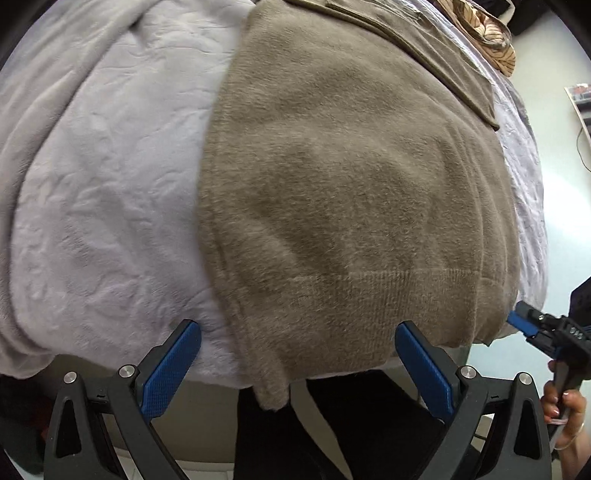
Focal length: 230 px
- Locate the pale lilac plush blanket with one point. Not visible? Then just say missing.
- column 105, row 192
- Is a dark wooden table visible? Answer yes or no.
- no
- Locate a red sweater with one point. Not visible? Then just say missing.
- missing
